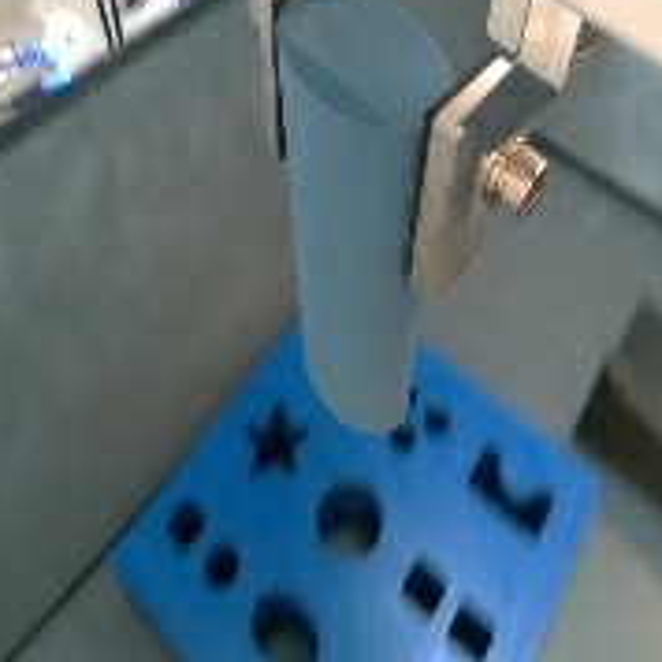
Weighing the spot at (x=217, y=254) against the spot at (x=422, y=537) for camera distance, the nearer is the spot at (x=422, y=537).
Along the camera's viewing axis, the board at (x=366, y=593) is 35.3 cm out.
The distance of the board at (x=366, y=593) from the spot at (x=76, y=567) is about 20.4 cm.
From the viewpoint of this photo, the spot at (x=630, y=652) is 38.2 cm away.
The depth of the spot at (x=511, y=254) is 55.1 cm.
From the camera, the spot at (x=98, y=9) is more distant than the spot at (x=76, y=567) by 15.5 cm.
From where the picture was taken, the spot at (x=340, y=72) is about 12.0 cm away.
